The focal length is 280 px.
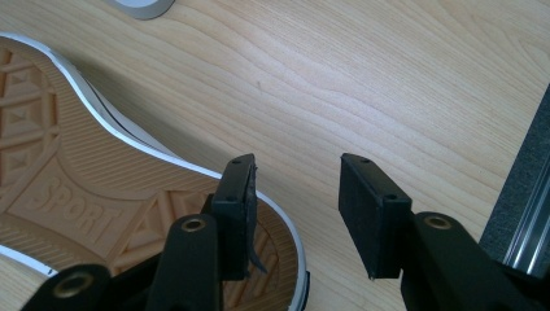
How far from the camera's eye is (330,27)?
8.24 inches

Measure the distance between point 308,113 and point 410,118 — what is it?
7.3 centimetres

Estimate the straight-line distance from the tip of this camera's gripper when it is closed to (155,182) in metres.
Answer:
0.061

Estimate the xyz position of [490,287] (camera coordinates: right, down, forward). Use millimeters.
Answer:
(38, 23, 49)

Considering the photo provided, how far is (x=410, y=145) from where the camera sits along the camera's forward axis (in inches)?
7.75

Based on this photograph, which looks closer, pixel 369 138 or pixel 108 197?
pixel 108 197

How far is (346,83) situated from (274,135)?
2.56 inches

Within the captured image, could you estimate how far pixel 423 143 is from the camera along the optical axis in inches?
7.77

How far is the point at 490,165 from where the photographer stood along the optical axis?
0.197 meters

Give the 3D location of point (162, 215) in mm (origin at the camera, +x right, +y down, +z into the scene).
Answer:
(-46, 25, 116)

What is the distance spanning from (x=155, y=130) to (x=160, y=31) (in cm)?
7.4

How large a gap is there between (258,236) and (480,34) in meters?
0.228

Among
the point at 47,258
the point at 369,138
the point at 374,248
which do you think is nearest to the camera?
the point at 374,248

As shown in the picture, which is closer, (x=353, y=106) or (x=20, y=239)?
(x=20, y=239)

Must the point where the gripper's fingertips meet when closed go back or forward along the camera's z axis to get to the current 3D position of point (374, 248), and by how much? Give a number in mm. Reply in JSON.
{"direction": "back", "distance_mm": 37}

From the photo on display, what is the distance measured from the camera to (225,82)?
7.86 inches

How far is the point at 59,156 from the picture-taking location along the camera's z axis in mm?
125

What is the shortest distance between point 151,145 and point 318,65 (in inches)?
5.08

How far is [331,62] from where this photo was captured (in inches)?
8.06

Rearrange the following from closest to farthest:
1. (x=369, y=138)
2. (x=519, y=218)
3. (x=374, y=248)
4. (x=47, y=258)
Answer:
1. (x=374, y=248)
2. (x=47, y=258)
3. (x=369, y=138)
4. (x=519, y=218)

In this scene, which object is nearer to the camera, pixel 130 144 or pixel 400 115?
pixel 130 144

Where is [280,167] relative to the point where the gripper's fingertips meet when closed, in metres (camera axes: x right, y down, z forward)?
(-0.005, 0.002, 0.079)

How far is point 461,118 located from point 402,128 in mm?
44

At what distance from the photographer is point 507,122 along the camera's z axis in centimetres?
20.2

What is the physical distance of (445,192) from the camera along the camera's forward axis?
0.192 metres

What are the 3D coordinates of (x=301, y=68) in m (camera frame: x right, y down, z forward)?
(0.020, -0.063, 0.203)

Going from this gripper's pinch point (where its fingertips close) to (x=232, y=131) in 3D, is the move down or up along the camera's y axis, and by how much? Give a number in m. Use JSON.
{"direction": "up", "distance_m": 0.023}
